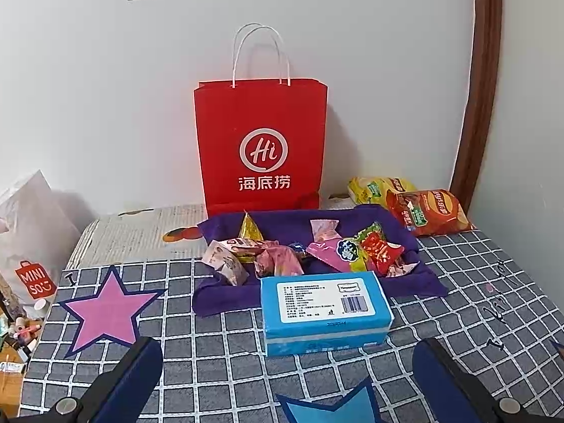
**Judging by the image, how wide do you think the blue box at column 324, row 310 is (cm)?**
~9.8 centimetres

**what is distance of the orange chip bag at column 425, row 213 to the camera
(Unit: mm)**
~584 millimetres

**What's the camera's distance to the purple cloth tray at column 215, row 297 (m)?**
~0.413 metres

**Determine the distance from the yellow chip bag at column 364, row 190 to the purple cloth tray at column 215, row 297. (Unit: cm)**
~40.5 centimetres

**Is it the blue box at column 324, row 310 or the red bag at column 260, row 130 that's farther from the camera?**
The red bag

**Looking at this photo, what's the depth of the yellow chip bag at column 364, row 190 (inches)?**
~25.6 inches

